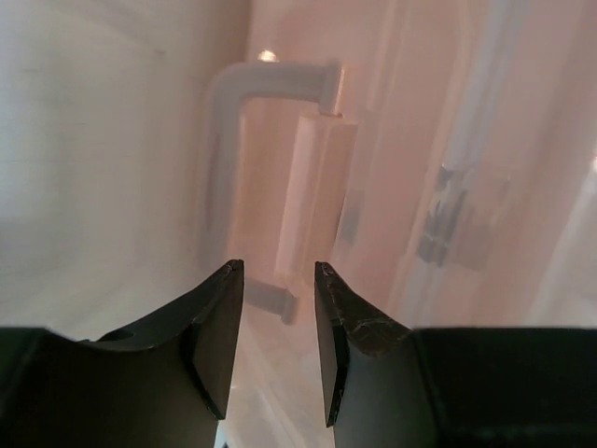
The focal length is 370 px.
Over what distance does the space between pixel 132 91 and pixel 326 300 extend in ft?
0.581

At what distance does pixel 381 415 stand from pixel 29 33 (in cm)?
18.7

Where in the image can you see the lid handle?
(233, 112)

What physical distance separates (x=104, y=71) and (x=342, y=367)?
0.190 meters

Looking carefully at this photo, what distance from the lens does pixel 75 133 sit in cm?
18.0

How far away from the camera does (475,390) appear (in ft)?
0.099

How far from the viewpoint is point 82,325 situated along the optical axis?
0.220 metres

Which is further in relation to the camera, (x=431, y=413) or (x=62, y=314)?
(x=62, y=314)

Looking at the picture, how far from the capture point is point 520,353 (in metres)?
0.032

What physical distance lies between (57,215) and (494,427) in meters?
0.206

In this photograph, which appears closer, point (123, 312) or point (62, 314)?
point (62, 314)

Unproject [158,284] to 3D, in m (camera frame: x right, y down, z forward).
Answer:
(-0.104, 0.044, 0.285)

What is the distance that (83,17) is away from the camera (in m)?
0.169

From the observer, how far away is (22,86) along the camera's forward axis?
0.497ft

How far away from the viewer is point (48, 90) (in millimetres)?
162

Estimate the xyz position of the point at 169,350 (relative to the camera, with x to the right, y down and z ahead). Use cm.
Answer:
(-2.2, 2.2, 6.4)

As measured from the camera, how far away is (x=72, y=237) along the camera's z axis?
19.6cm

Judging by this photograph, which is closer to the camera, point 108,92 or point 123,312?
point 108,92
